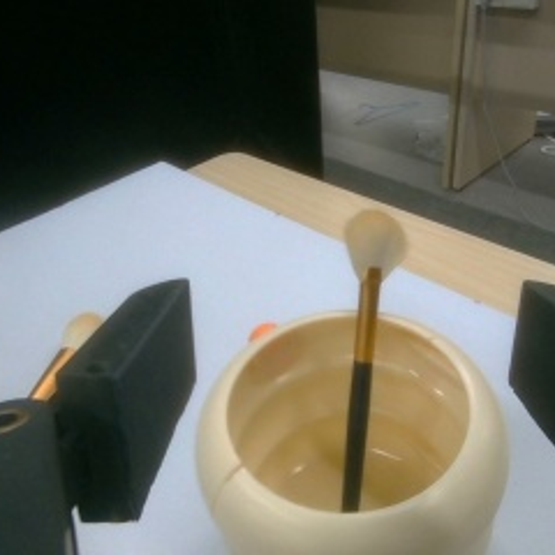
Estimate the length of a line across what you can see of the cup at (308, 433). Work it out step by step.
Physical span ≈ 9.6 cm
Endpoints: (200, 433), (505, 433)
Apparent span = 505 − 200 = 305 px
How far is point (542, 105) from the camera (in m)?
1.438
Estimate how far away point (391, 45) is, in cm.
162.2
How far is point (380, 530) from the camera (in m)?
0.132
